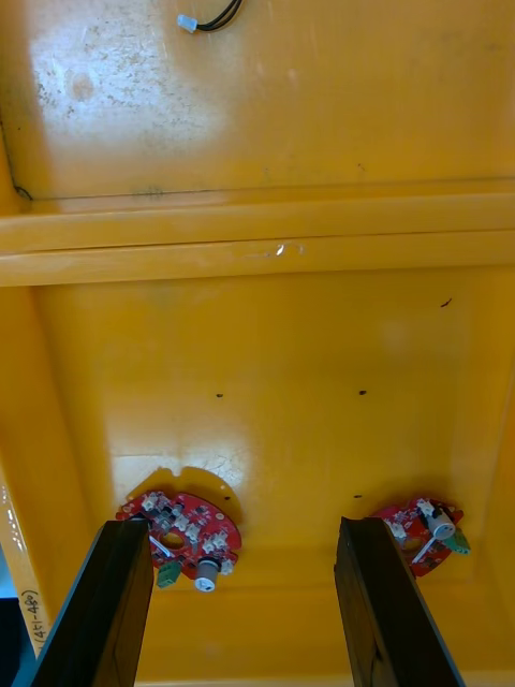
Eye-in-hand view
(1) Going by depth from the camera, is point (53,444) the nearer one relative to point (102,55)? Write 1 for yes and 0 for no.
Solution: 0
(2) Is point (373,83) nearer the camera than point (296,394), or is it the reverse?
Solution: point (373,83)
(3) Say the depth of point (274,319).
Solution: ~10.3 inches
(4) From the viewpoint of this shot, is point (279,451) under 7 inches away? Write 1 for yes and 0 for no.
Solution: 0
